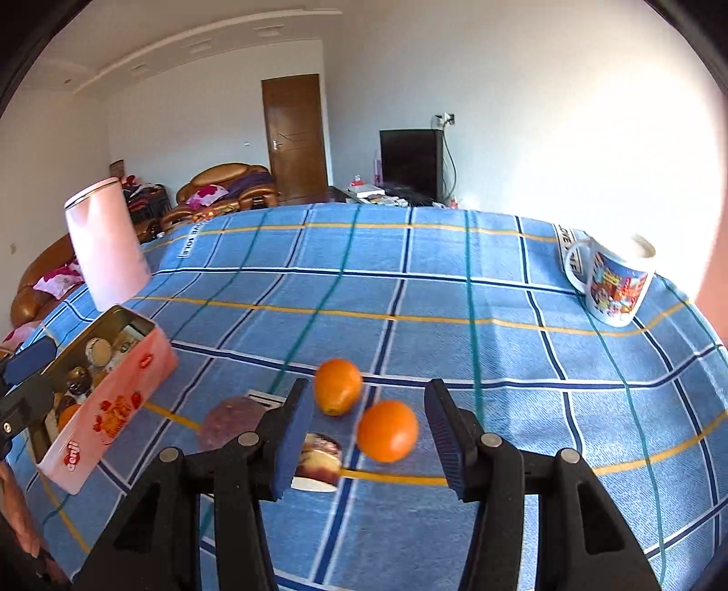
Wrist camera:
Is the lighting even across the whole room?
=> No, the wall on the right is much brighter than the rest of the room.
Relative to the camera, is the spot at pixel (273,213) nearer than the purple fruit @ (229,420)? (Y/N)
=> N
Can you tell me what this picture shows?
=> Dark gripper fingers reach over a table with a blue striped cloth holding fruit, a box of small items, a pink cylinder and a mug, with a living room behind.
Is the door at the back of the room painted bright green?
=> No, it's brown.
